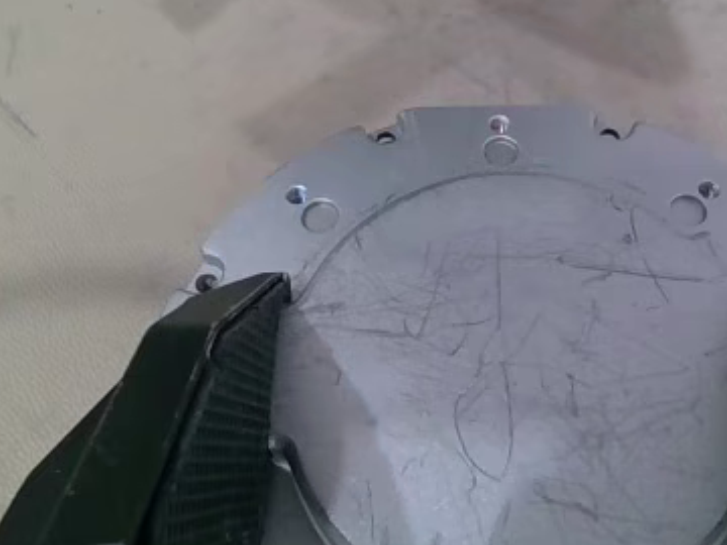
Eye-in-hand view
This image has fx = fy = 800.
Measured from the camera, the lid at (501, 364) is 98 mm away.
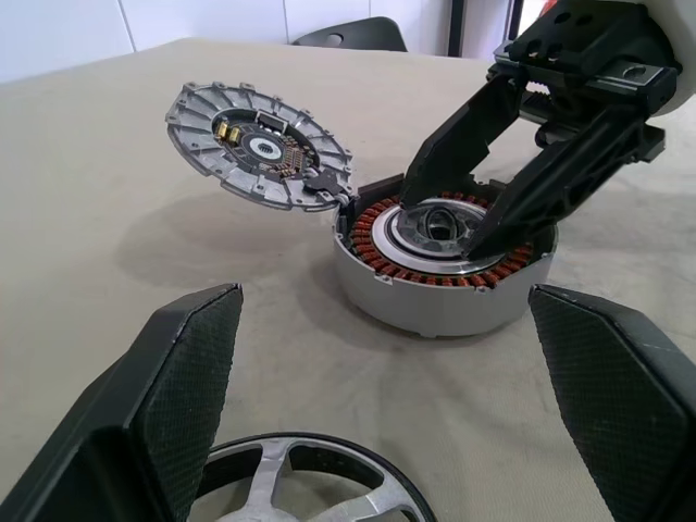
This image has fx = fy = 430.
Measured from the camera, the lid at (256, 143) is 200 mm away.
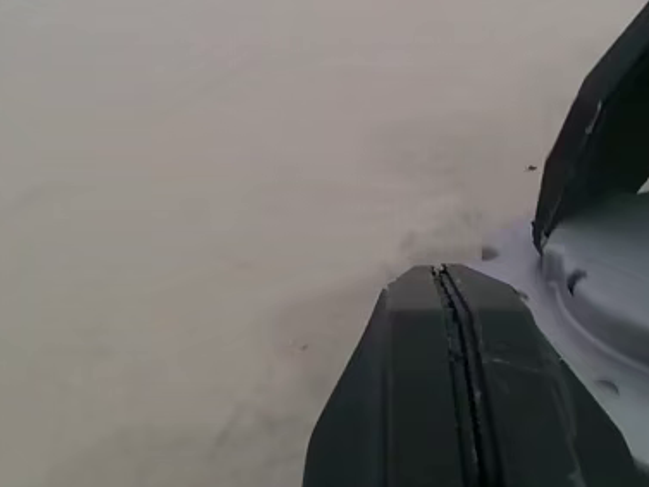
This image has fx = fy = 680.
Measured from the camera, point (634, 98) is 134 mm away.
